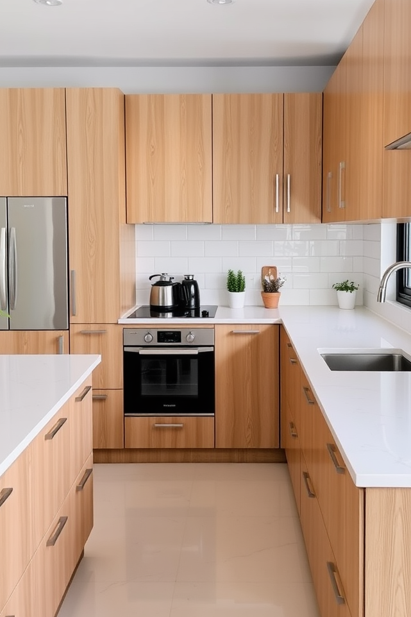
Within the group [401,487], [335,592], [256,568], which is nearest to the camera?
[401,487]

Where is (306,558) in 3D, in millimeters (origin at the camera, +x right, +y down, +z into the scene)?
(440, 1076, 2835)

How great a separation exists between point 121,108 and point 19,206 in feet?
2.87

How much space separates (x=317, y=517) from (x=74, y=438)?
0.96m

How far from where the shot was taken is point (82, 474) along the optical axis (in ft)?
8.87

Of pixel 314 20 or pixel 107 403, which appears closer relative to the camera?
pixel 314 20

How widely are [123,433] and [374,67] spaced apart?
8.59 feet

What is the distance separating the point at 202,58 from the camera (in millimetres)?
4036

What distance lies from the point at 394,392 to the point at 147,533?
5.09 ft

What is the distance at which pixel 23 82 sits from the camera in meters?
4.32

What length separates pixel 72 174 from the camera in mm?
3828

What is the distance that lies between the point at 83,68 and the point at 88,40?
0.68m

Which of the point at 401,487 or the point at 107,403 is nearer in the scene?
the point at 401,487

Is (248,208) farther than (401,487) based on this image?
Yes

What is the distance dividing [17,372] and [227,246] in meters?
2.27

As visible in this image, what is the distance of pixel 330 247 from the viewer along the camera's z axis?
4488 mm

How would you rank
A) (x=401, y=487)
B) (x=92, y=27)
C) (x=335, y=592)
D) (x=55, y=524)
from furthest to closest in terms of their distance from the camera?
(x=92, y=27) > (x=55, y=524) > (x=335, y=592) > (x=401, y=487)

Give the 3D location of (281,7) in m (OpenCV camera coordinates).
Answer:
(0.37, -1.47, 3.02)

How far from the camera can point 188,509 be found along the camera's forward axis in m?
3.39

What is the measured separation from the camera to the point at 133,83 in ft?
14.1

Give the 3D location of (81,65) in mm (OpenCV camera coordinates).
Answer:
(-840, -1653, 4244)

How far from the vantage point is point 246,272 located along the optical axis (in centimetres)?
450

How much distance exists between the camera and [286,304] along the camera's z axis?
453cm
